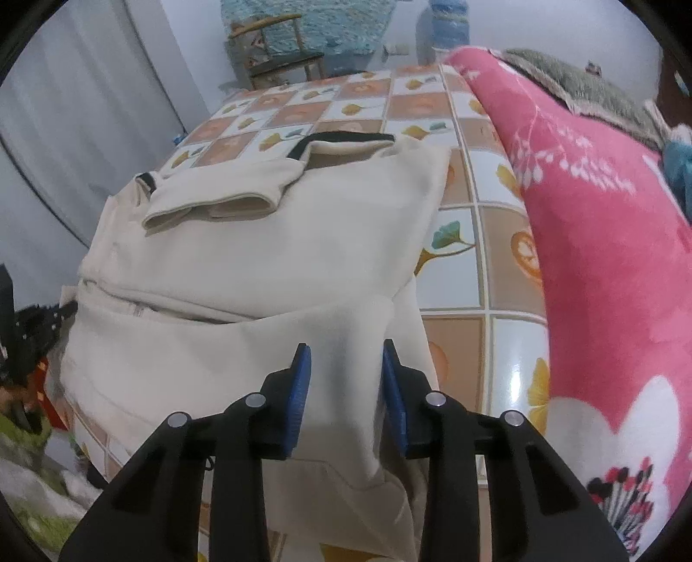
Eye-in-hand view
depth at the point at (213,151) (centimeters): 37.0
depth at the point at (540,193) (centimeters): 18.5
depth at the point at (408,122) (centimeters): 30.4
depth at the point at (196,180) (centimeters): 25.2
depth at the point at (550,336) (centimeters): 13.5
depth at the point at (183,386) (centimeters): 15.8
